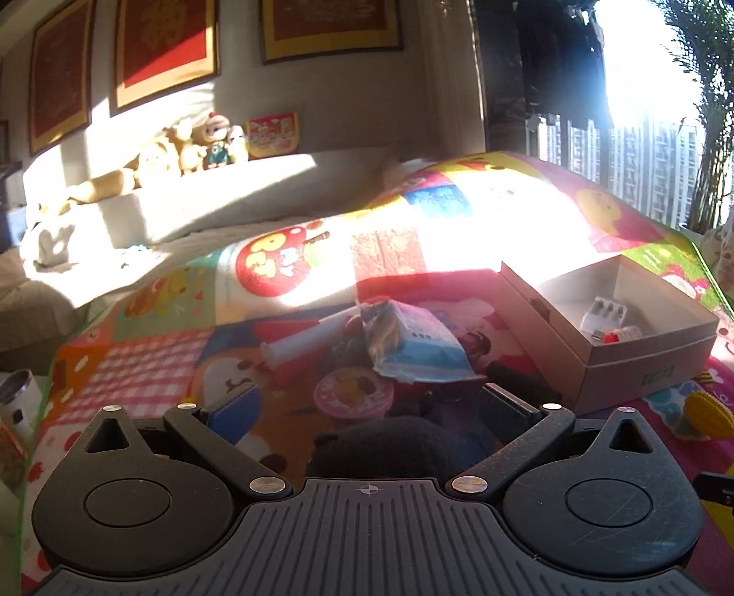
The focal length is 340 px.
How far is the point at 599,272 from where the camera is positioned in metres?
0.376

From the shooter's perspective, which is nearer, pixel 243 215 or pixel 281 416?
pixel 281 416

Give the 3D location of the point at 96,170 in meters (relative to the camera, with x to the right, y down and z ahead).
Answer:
(-1.575, -0.764, 1.413)

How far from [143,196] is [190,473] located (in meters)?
1.747

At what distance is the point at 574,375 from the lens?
22.6 cm

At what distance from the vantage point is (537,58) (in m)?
1.380

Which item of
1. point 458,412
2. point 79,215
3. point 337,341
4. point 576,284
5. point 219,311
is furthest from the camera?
point 79,215

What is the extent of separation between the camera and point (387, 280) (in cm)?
45.3

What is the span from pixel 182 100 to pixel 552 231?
1.774 meters

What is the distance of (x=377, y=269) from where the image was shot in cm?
45.6

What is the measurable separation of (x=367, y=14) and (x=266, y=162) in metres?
0.904

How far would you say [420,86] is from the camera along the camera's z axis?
4.554 ft

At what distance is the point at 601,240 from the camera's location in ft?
1.582

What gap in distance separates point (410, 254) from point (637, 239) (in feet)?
1.434

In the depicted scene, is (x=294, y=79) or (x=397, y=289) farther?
(x=294, y=79)

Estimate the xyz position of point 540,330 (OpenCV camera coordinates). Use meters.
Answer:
(0.155, 0.025, 0.282)

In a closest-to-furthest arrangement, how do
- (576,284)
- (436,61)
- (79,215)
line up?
1. (576,284)
2. (436,61)
3. (79,215)

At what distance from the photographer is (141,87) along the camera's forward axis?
4.169 feet

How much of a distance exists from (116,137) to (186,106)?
48.8 cm

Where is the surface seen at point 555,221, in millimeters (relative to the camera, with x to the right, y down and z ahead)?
(307, -132, 493)

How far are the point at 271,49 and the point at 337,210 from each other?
91.0 centimetres

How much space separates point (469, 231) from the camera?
0.471 metres

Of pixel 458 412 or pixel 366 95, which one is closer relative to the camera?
pixel 458 412
